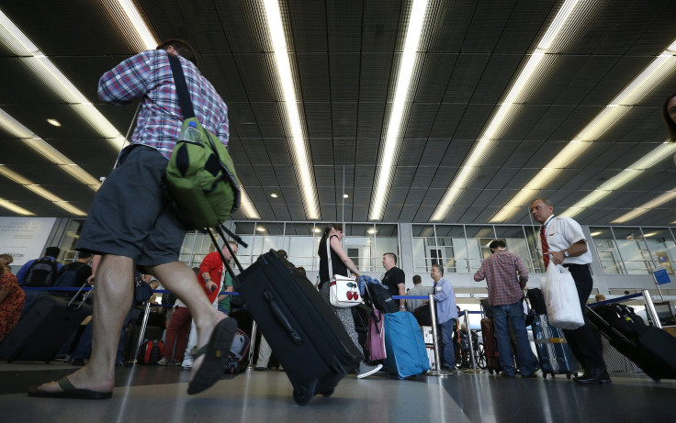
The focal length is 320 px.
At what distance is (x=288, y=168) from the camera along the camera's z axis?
8.79 meters

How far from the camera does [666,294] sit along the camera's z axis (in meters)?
12.7

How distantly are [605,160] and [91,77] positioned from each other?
38.2 ft

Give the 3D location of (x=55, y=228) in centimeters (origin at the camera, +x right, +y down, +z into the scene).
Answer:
(-1094, 68, 1246)

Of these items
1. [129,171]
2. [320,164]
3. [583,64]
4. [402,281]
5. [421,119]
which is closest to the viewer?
[129,171]

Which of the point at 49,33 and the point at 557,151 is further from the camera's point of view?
the point at 557,151

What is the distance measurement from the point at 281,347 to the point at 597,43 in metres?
6.47

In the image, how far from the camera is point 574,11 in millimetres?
4527

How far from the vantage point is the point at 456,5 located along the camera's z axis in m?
4.45

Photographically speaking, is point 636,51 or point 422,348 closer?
point 422,348

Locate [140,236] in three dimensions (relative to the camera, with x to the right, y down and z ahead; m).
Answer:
(-0.73, 0.09, 1.19)

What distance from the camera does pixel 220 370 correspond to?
101 cm

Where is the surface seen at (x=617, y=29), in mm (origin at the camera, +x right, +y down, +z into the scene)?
(4161, -2706, 4785)

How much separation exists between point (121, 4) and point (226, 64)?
153 cm

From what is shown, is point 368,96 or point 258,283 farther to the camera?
point 368,96

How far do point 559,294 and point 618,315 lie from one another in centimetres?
71

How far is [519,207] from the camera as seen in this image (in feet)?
37.1

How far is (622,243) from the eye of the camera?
1328 cm

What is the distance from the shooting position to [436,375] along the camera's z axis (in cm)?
337

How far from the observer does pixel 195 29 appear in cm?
486

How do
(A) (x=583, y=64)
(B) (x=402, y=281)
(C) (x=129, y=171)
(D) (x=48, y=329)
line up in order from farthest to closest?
(A) (x=583, y=64) > (B) (x=402, y=281) > (D) (x=48, y=329) > (C) (x=129, y=171)

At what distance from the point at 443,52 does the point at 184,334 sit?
5644 millimetres

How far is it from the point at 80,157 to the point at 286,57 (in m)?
6.73
